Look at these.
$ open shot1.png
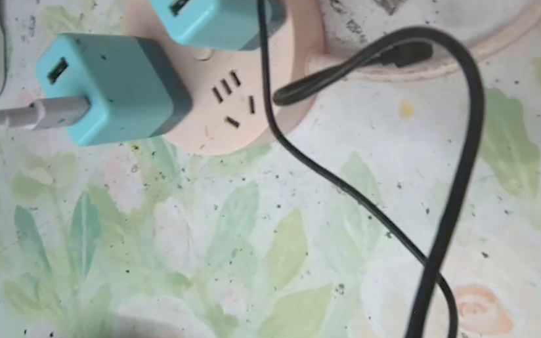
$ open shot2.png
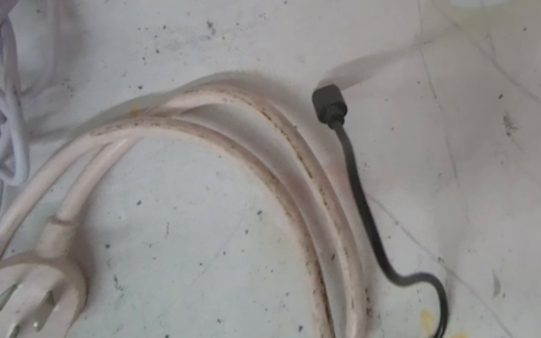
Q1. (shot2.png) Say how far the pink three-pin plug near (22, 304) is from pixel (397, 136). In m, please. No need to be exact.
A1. 0.15 meters

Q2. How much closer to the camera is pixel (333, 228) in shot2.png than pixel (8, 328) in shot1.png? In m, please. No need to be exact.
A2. 0.23 meters

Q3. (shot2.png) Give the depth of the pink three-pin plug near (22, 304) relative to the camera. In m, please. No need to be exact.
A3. 0.21 meters

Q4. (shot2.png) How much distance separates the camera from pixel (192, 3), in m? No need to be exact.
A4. 0.19 meters

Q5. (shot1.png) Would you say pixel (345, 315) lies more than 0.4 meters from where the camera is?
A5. no

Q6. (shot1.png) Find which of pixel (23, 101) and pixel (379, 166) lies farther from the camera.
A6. pixel (23, 101)

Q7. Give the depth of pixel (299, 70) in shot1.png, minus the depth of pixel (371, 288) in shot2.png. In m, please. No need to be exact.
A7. 0.03 meters

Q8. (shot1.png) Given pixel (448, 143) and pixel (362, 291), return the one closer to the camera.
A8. pixel (448, 143)

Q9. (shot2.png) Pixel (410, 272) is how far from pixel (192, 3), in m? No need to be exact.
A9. 0.13 meters

